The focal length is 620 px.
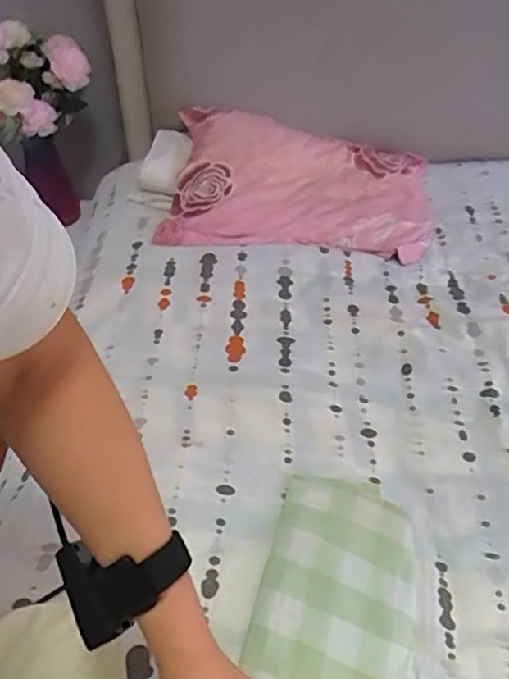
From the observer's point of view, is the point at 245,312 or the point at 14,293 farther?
the point at 245,312

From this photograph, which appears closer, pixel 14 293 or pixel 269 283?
pixel 14 293

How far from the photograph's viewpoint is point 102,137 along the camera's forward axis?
1.264 metres

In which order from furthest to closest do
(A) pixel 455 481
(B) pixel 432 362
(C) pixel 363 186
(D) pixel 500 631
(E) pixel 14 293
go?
(C) pixel 363 186 → (B) pixel 432 362 → (A) pixel 455 481 → (D) pixel 500 631 → (E) pixel 14 293

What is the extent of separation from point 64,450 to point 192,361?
452mm

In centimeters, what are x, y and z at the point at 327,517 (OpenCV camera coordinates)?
(7.3, 17.9, 62.1)

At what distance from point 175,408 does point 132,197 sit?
0.478m

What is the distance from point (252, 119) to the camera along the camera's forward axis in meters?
1.071

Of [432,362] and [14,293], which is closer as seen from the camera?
[14,293]

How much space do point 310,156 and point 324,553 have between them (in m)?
0.728

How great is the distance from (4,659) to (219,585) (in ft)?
0.639

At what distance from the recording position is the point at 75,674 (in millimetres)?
494

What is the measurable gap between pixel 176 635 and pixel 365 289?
0.644m

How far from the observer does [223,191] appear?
3.288ft

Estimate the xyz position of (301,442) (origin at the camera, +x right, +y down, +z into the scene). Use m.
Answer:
(0.053, 0.118, 0.709)

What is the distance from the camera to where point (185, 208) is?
3.323ft

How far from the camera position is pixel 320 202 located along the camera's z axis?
104.3 cm

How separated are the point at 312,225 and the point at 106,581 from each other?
729 millimetres

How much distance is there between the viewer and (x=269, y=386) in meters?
0.768

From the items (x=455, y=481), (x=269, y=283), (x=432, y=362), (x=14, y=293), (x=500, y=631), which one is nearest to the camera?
(x=14, y=293)

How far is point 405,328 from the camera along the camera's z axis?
2.801 ft

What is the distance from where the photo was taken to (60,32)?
1155 millimetres

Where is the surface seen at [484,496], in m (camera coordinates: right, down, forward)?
(0.244, 0.168, 0.665)
